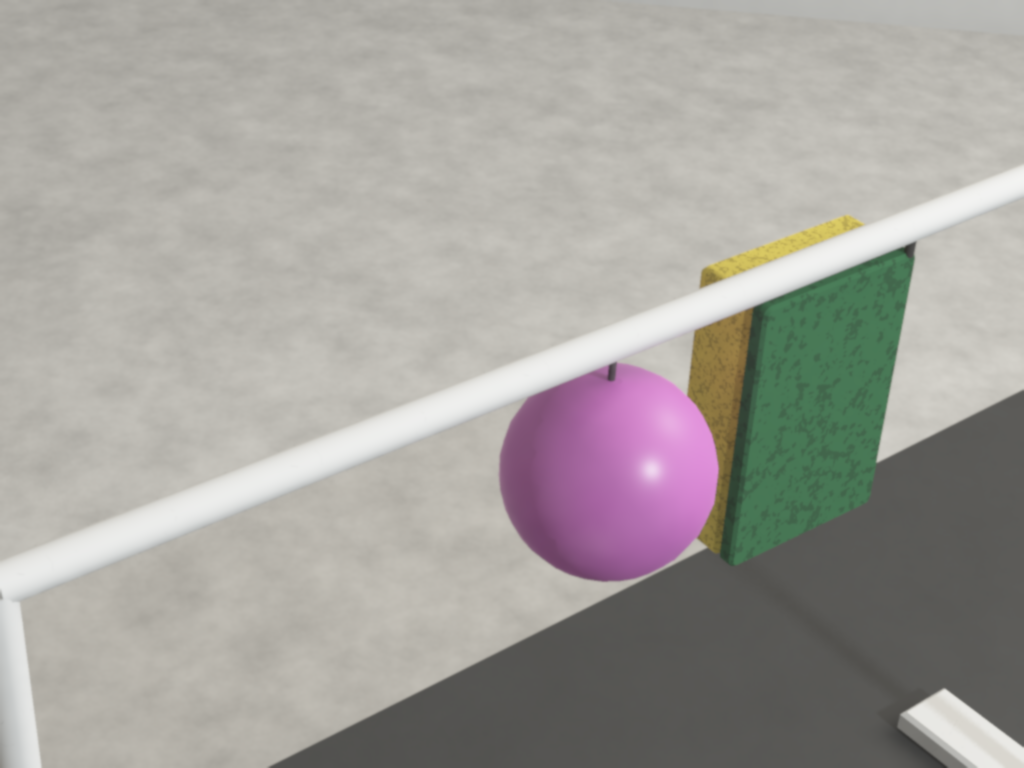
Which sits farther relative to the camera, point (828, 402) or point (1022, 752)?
point (1022, 752)

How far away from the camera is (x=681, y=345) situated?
7.384ft

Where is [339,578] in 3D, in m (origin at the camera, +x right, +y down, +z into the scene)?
(-0.172, 0.194, 1.863)

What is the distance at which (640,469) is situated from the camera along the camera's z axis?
45.7cm

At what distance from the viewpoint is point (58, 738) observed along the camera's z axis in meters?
1.66

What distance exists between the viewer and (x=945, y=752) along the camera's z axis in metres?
0.83

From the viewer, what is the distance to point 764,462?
1.742 feet

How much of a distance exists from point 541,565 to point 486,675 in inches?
40.25

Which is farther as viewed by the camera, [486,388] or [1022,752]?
[1022,752]

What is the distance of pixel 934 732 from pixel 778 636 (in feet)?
0.32

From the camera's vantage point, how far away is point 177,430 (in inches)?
80.98

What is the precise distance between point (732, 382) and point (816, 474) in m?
0.05

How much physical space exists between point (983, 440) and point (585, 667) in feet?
1.00

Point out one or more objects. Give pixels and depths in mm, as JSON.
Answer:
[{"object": "ball", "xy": [608, 474], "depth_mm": 456}]

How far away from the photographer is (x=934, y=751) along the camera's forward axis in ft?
2.76

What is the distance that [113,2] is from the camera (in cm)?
302.3

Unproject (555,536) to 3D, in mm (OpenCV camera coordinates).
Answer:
(11, 38, 465)

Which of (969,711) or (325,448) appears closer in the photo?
(325,448)
